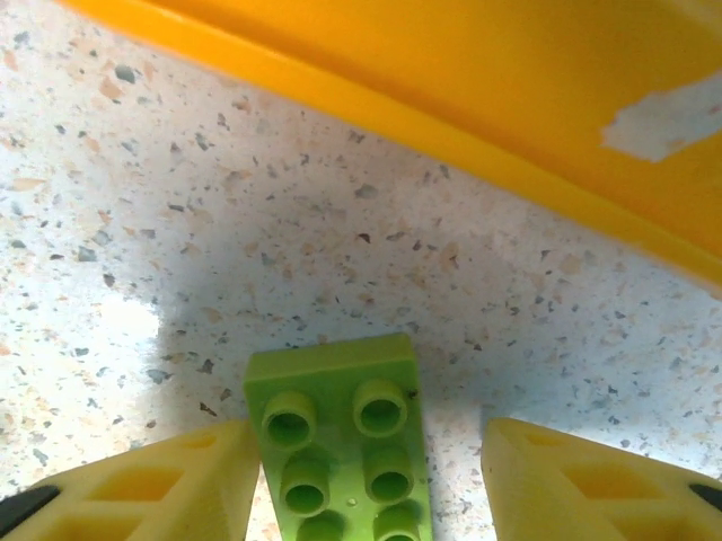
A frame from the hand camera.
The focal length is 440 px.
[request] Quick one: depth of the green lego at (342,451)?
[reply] Somewhere near 85 millimetres.
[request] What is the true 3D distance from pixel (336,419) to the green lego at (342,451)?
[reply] Roughly 8 millimetres in a straight line.
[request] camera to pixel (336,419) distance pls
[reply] The camera is 82 millimetres from pixel (336,419).
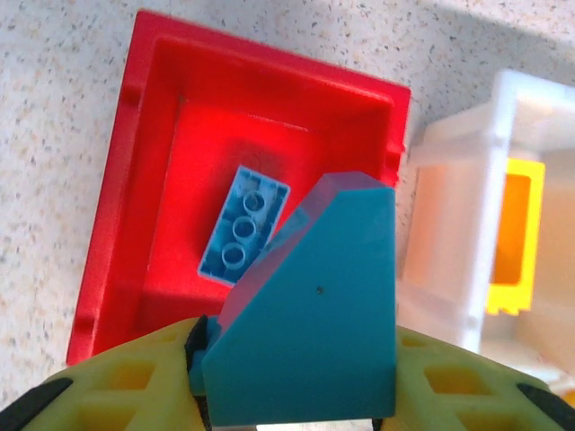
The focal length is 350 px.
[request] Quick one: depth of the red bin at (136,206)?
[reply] Somewhere near 154 millimetres.
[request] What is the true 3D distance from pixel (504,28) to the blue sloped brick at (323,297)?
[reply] Roughly 290 millimetres in a straight line.
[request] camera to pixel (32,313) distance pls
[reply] The camera is 199 millimetres from pixel (32,313).
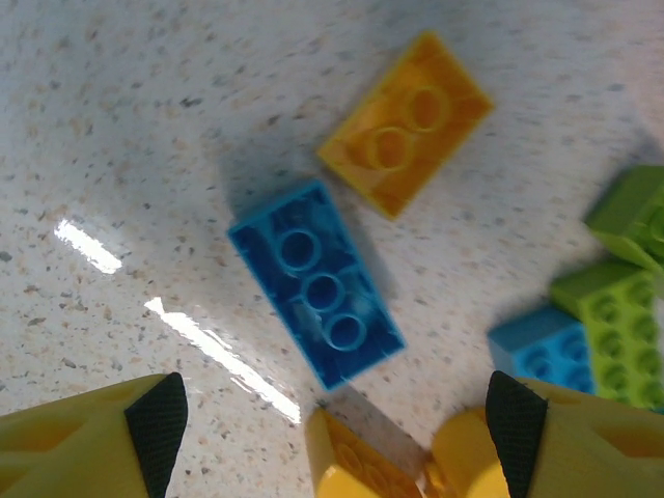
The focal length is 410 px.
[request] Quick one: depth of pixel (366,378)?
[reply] Somewhere near 163 millimetres.
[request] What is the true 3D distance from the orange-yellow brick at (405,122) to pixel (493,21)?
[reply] Roughly 57 millimetres in a straight line.
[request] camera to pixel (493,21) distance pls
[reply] The camera is 139 millimetres from pixel (493,21).
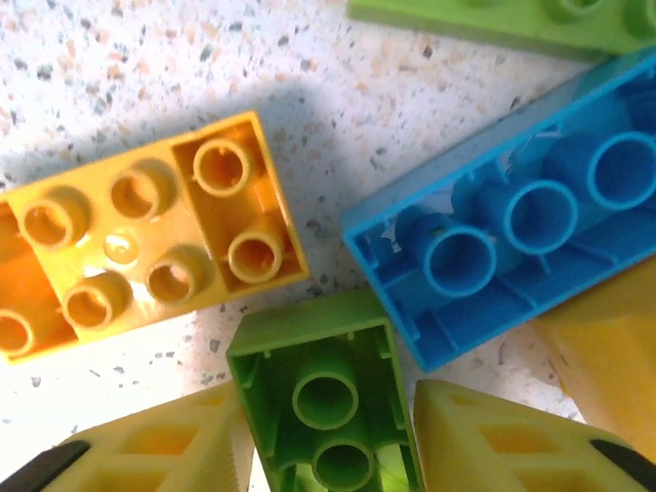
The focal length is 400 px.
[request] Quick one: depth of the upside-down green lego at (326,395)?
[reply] Somewhere near 88 millimetres.
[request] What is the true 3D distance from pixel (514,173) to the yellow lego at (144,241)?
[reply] Roughly 72 millimetres in a straight line.
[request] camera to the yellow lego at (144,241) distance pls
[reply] The camera is 73 millimetres from the yellow lego at (144,241).
